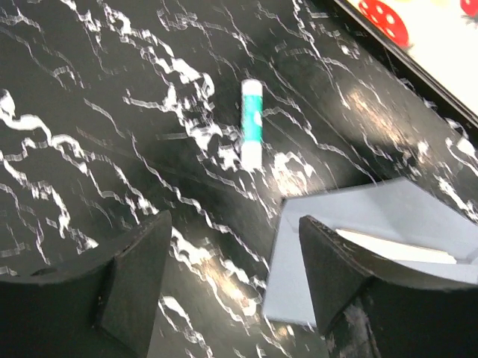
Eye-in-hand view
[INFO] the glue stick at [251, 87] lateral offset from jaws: Right by 1 cm.
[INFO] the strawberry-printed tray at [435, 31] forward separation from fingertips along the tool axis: 23 cm.
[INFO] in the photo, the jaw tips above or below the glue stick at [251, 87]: Below.
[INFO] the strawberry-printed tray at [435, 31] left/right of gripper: Right.
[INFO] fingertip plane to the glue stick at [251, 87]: 17 cm.
